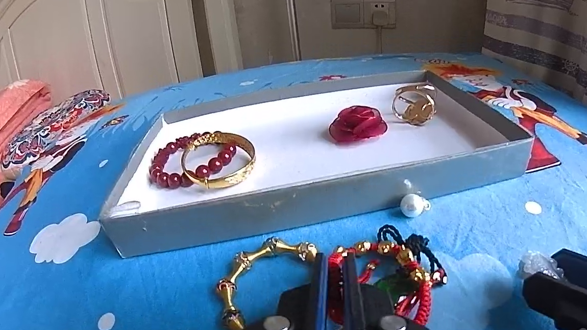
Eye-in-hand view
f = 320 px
**To move the pearl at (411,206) away from the middle of the image, do I slide it left or right?**
right

**To slide the pearl away from the centre of the photo, which side of it should I push, right or left?**
left

**What sign is the white headboard at (88,19)'s horizontal offset from centre if rightward counts as positive, negative or positive?**
negative

**If a printer prints this photo starting from its bottom edge, which of the red fabric flower at (357,123) or the pearl gets printed first?**
the pearl

